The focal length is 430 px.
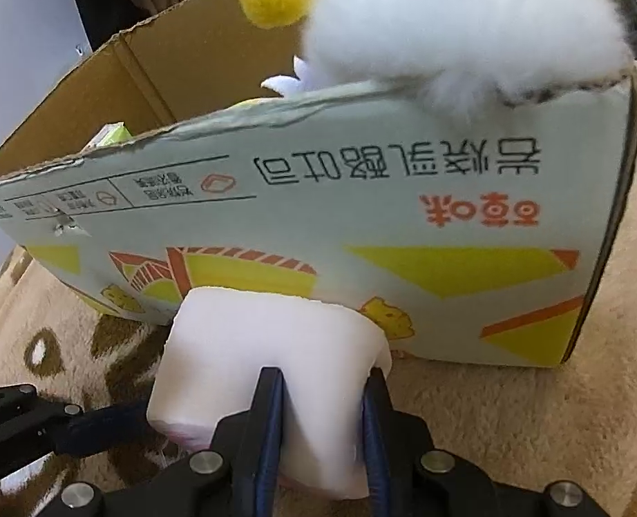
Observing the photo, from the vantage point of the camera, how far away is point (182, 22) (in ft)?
0.687

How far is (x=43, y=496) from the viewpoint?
0.178m

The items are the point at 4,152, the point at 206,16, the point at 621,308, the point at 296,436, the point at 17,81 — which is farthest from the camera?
the point at 17,81

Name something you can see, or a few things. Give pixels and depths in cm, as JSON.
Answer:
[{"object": "carton", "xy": [323, 228], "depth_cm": 9.8}, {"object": "white plush", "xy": [461, 13], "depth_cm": 5.2}, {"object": "white foam block", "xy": [278, 360], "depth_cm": 11.5}]

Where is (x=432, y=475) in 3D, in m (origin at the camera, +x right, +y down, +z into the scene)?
(0.022, 0.041, 0.071)

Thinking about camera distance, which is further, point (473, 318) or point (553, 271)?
point (473, 318)

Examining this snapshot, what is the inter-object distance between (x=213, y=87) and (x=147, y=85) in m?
0.049

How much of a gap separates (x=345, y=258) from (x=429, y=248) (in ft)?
0.074

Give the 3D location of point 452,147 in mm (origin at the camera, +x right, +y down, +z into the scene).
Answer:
(23, -19, 69)

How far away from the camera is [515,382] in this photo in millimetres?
136

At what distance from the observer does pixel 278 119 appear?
0.073 m

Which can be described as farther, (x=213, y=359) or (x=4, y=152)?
(x=4, y=152)

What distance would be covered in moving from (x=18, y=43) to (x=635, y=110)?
4.219ft

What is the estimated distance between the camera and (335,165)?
8.0 cm

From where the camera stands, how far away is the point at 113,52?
0.731ft

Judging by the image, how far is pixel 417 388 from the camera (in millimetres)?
150

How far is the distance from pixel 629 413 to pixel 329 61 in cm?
14.3

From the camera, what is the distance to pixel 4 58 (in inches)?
32.06
